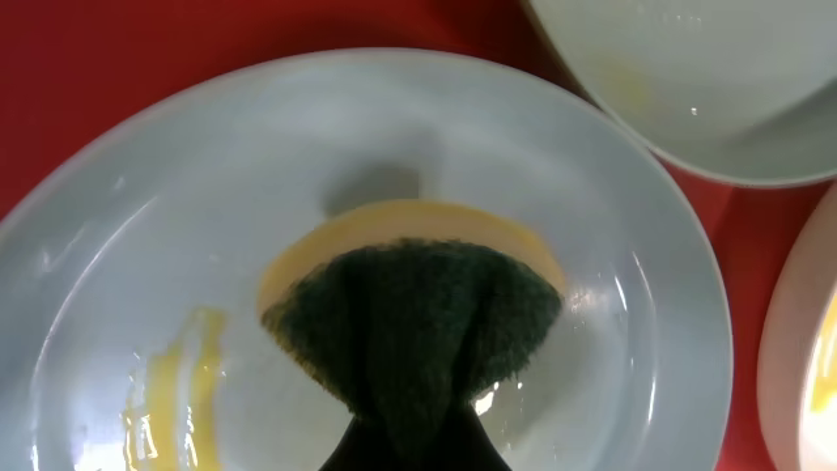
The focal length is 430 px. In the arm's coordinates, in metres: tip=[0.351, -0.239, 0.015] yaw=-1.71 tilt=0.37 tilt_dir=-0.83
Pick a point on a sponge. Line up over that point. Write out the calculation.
Sponge: at (408, 313)
Spot straight below the gripper: (397, 346)
Offset right in the picture ≈ -0.003 m
Offset up in the picture ≈ 0.021 m
Picture right, in the arm's axes = (cos(yaw), sin(yaw)) = (cos(-1.71), sin(-1.71)) = (-0.139, -0.990)
Picture up, in the arm's axes = (-sin(yaw), cos(yaw)) = (0.990, -0.139)
Move = offset right × picture right + offset up × picture up = -0.003 × (-0.139, -0.990) + 0.021 × (0.990, -0.139) = (0.021, 0.000) m
Target = tip + move = (0.351, -0.239) + (0.021, 0.000) = (0.372, -0.239) m
Length of the move = √(0.021² + 0.000²) = 0.021 m
Already lined up (within 0.02 m)? 0.021 ≥ 0.02, so no
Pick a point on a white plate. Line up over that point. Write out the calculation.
White plate: at (144, 237)
Spot straight below the gripper: (397, 346)
Offset right in the picture ≈ -0.059 m
Offset up in the picture ≈ 0.032 m
Picture right, in the arm's axes = (cos(yaw), sin(yaw)) = (cos(-1.71), sin(-1.71)) = (-0.139, -0.990)
Picture up, in the arm's axes = (-sin(yaw), cos(yaw)) = (0.990, -0.139)
Move = offset right × picture right + offset up × picture up = -0.059 × (-0.139, -0.990) + 0.032 × (0.990, -0.139) = (0.040, 0.054) m
Target = tip + move = (0.351, -0.239) + (0.040, 0.054) = (0.391, -0.185) m
Length of the move = √(0.040² + 0.054²) = 0.067 m
Already lined up (within 0.02 m)? 0.067 ≥ 0.02, so no
